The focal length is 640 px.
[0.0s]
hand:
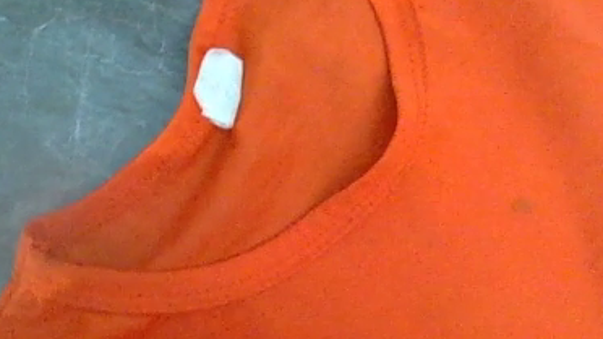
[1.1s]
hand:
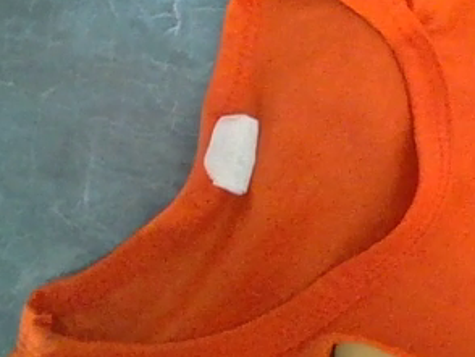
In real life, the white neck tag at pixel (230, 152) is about 2.5 cm long.
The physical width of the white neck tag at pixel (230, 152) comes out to 1.6 cm.
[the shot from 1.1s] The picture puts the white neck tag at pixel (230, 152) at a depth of 21.2 cm.
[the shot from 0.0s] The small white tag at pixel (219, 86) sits 21.9 cm from the camera.
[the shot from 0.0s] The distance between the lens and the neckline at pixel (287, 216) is 23.0 cm.
